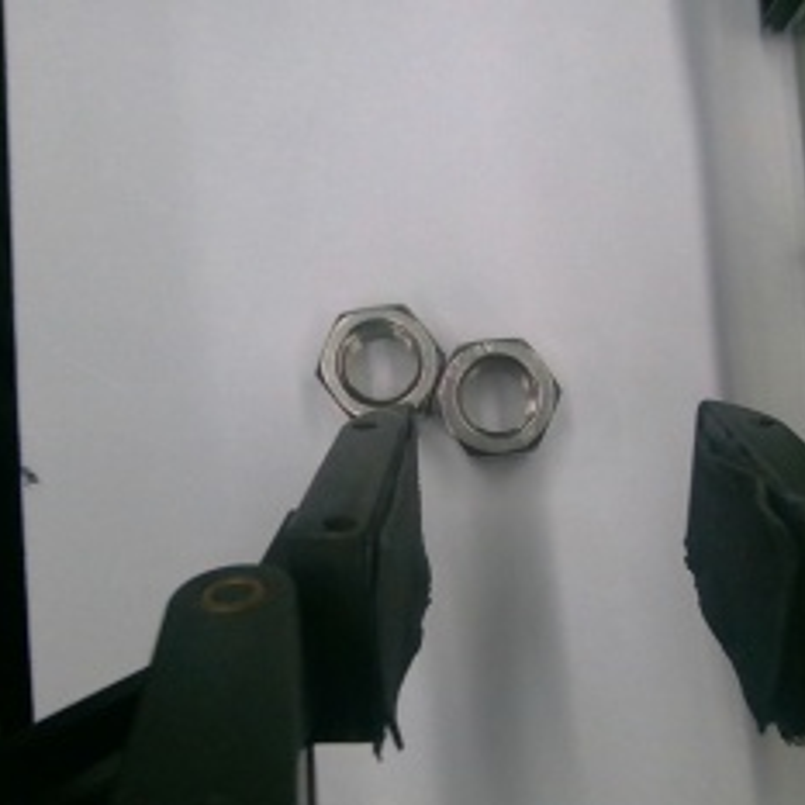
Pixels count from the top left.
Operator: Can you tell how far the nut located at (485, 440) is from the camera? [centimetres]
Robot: Roughly 13.5cm.
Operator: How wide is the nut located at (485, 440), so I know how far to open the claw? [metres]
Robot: Around 0.022m across.
